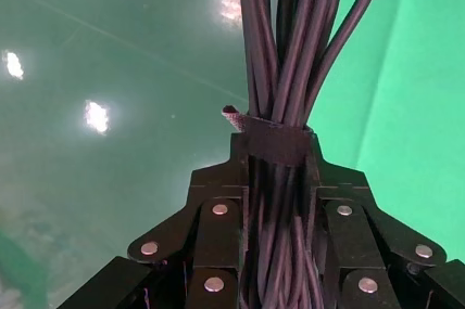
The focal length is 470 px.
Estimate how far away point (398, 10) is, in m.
0.394
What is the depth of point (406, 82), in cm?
41.2
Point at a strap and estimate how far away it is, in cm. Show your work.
Location: (277, 141)
Edges: (258, 157), (269, 120)
Size in the image = sqrt((269 - 258)^2 + (157 - 120)^2) = 39 px
Physical size: about 1.2 cm
Depth = focal length * physical size / size in the image = 470 * 1.2 / 39 = 14.5 cm
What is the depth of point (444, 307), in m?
0.097
